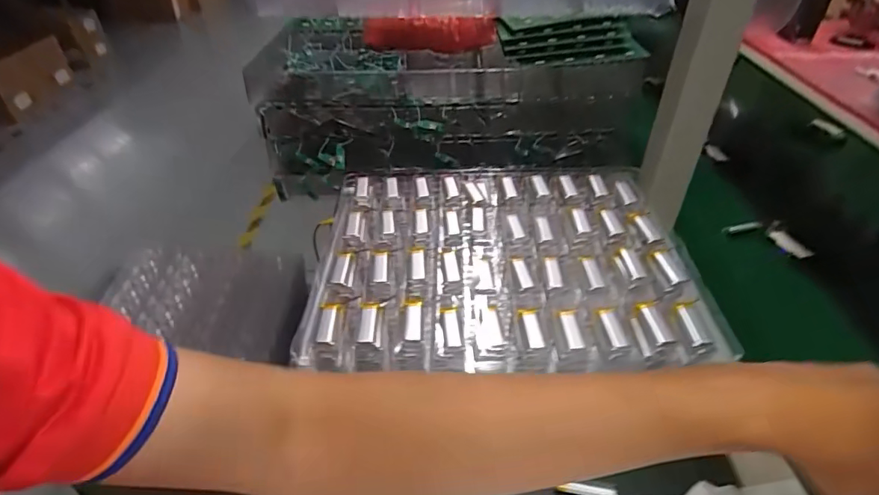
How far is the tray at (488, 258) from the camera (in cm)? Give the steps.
Endpoints: (292, 340), (735, 340)
Real size ≈ 40.7 cm
Size in pixels = 735 − 292 = 443 px
Focal length ≈ 490 px
Distance from the camera = focal length × real size ÷ size in pixels = 490 × 40.7 ÷ 443 = 45.0 cm
